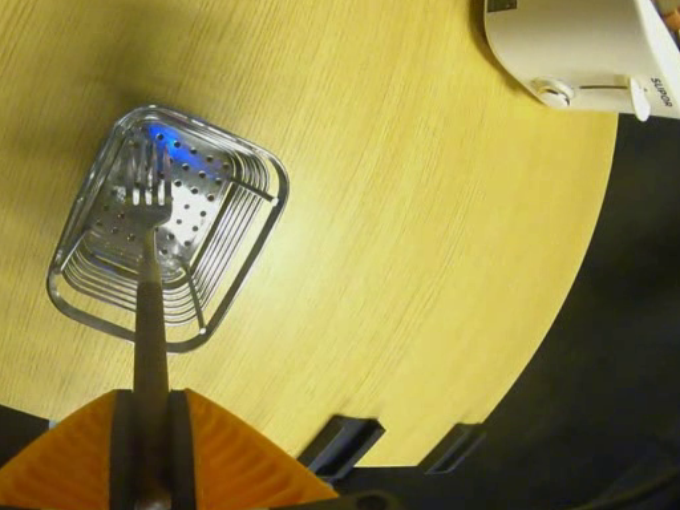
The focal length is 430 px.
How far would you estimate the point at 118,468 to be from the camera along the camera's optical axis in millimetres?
83

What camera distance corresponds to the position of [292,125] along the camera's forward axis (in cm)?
27.0

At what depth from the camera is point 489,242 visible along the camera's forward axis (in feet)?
1.205

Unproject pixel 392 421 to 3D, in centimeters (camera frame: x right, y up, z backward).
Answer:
(6.5, -18.1, -40.0)

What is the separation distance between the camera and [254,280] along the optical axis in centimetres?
29.3

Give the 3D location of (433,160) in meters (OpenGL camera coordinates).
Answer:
(0.075, 0.077, -0.319)

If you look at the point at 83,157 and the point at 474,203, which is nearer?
the point at 83,157

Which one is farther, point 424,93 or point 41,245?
point 424,93

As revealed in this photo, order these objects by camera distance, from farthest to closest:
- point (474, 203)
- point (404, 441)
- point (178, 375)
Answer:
point (404, 441) → point (474, 203) → point (178, 375)

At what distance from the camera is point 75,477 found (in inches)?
2.93

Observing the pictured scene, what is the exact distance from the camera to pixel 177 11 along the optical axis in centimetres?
21.9

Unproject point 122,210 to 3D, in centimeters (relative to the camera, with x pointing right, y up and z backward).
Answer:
(-12.8, 3.1, -23.5)

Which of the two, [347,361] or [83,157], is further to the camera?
[347,361]

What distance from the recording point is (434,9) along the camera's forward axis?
28.7cm

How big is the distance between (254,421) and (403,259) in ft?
0.624

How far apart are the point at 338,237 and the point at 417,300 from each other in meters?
0.099

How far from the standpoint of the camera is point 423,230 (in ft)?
1.096

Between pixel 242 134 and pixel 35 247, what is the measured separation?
0.161 metres

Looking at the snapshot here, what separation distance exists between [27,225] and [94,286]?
0.066m

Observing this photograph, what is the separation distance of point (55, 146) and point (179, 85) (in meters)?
0.091

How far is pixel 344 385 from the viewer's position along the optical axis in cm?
35.8

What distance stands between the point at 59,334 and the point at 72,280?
51 mm

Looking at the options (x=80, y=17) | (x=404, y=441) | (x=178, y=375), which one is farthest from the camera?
(x=404, y=441)
